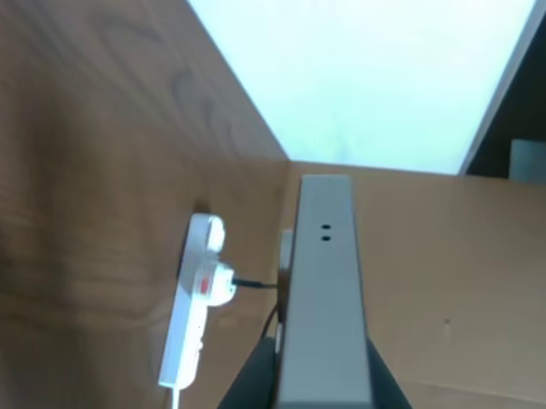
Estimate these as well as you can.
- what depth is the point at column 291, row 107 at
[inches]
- Depth: 30.9in.
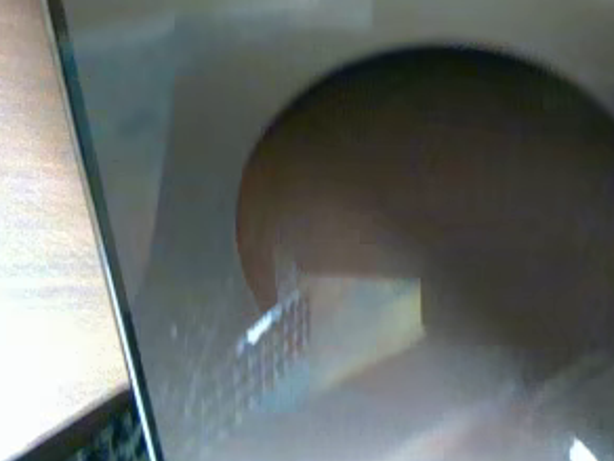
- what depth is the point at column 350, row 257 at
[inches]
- Depth: 3.2in.
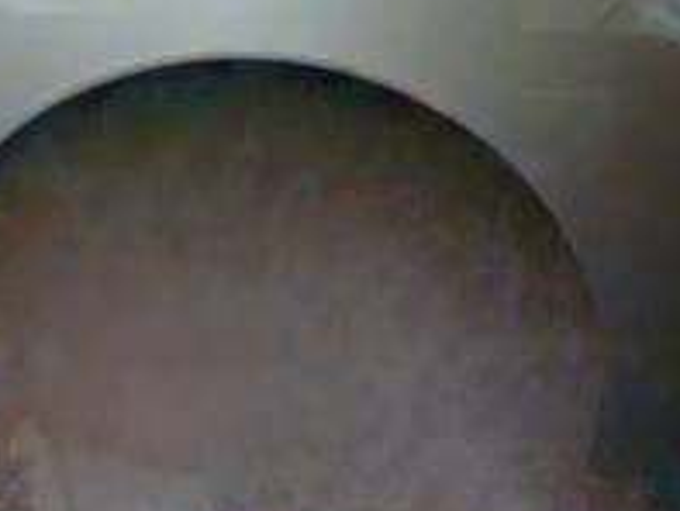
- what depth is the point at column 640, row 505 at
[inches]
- Depth: 3.2in.
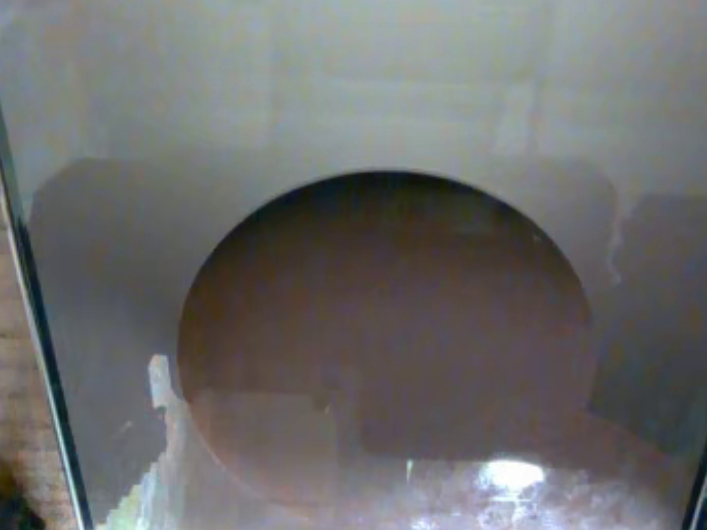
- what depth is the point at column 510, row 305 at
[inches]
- Depth: 2.8in.
